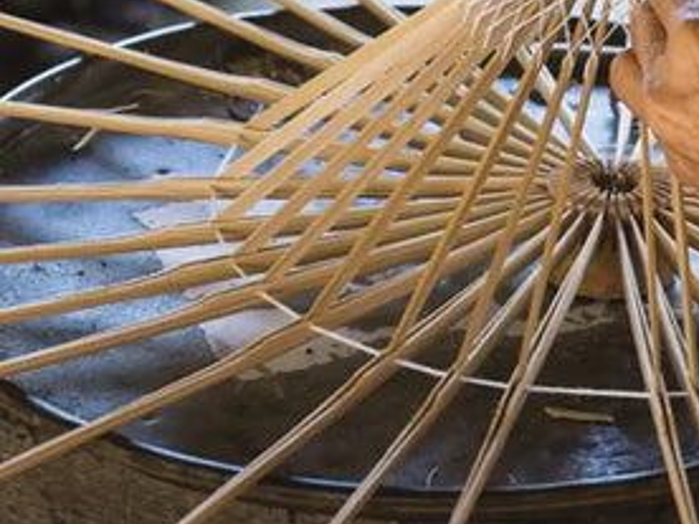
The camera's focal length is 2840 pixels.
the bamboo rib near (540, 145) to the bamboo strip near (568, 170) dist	0.8 inches
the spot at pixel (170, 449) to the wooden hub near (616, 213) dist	9.9 inches
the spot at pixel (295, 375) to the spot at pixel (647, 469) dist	6.5 inches
